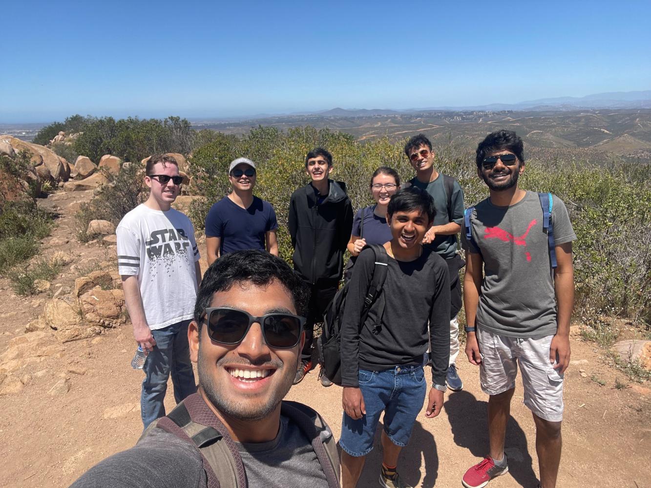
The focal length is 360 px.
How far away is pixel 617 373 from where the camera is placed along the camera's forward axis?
3.42 metres

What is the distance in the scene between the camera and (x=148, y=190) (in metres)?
10.2

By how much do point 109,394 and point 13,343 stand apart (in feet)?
6.13

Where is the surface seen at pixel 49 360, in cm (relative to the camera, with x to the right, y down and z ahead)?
(-308, 130, 404)

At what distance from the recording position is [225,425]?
1.01m

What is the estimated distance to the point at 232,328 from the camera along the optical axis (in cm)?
108

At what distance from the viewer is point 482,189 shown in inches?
242

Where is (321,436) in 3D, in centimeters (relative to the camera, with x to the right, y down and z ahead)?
(-1, 62, 117)

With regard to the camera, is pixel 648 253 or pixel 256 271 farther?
pixel 648 253

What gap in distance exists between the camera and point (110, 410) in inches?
132

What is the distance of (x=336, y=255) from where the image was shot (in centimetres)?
327

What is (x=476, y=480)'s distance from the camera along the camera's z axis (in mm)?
2396

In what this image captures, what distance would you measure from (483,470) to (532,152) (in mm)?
27025

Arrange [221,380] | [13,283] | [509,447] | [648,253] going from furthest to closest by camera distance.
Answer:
[13,283], [648,253], [509,447], [221,380]

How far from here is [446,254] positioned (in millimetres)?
2934

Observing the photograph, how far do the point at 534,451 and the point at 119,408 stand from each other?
3.52 metres

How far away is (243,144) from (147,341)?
41.8ft

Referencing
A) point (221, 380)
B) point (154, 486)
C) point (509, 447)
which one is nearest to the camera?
point (154, 486)

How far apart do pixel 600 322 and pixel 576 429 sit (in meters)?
1.80

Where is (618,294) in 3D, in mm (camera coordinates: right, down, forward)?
(3395, 586, 4199)

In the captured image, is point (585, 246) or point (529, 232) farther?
point (585, 246)

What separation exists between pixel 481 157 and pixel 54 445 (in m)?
3.88

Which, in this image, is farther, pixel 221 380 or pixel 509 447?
pixel 509 447
